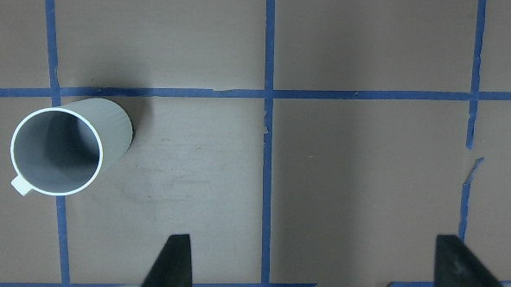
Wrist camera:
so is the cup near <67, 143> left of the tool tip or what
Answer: yes
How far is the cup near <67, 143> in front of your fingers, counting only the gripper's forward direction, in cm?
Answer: about 29.0cm
